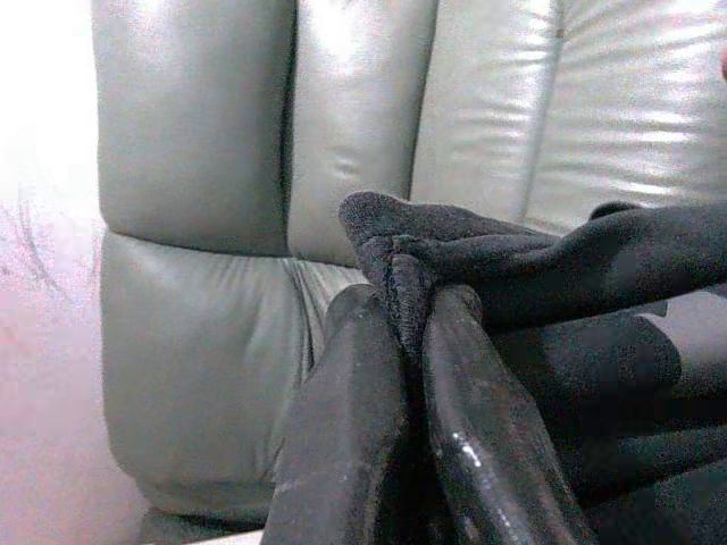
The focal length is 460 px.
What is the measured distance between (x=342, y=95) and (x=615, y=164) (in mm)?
490

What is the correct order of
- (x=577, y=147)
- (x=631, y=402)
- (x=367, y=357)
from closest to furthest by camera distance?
(x=367, y=357)
(x=631, y=402)
(x=577, y=147)

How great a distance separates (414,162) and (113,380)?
26.31 inches

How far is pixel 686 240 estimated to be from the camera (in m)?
0.107

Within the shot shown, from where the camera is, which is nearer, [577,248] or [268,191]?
[577,248]

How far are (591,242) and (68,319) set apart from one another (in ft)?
3.181

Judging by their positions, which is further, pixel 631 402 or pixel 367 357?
pixel 631 402

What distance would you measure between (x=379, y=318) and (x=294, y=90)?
82.1cm

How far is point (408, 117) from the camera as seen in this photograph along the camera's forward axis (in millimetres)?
770

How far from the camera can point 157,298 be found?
82.9 cm

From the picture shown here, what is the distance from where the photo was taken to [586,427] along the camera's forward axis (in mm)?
98

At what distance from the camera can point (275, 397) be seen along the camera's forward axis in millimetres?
861

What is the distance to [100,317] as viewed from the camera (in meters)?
0.846

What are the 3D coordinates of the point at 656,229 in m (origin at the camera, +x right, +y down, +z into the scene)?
(0.067, -0.009, 0.107)

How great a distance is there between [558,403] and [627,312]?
2.8 cm

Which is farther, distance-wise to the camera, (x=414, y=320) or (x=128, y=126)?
(x=128, y=126)

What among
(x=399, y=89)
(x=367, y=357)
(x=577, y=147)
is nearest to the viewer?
(x=367, y=357)

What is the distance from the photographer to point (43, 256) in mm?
832

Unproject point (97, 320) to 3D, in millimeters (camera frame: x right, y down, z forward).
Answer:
(-504, 93, 859)

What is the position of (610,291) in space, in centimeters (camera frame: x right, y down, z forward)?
(5.5, 0.5, 10.4)

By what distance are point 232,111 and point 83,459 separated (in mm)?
715

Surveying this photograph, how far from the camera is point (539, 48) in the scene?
0.525 m

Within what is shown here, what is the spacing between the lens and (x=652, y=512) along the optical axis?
0.308ft
